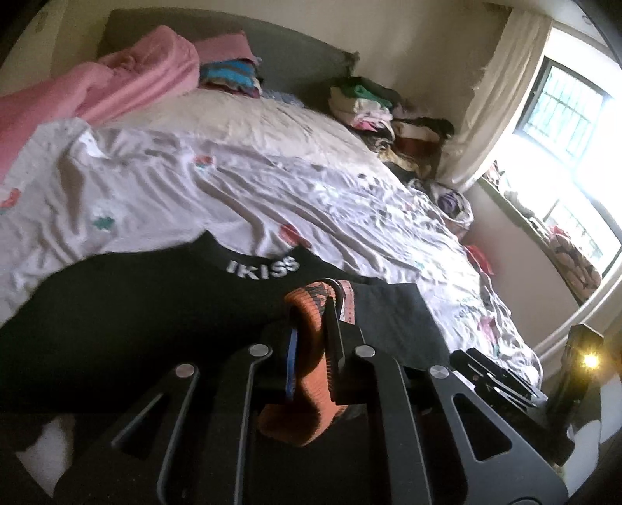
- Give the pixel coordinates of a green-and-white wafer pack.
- I don't see any green-and-white wafer pack in this image.
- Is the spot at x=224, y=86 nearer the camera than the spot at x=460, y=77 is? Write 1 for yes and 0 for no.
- 1
